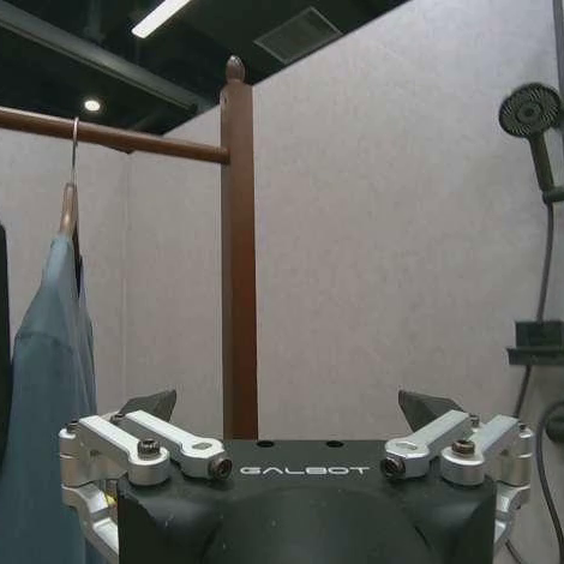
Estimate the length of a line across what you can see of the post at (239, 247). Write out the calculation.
True span ≈ 4.4 cm
Edges: (222, 248), (254, 247)
Span in pixels = √((254 - 222)² + (248 - 247)²) = 32 px
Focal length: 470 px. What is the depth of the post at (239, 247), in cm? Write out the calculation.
Depth = focal length · true span / span in pixels = 470 · 4.4 / 32 = 64.6 cm
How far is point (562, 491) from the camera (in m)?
1.036
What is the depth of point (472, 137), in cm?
125.6
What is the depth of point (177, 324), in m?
2.107
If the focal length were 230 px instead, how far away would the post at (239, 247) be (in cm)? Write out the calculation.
Depth = focal length · true span / span in pixels = 230 · 4.4 / 32 = 31.6 cm
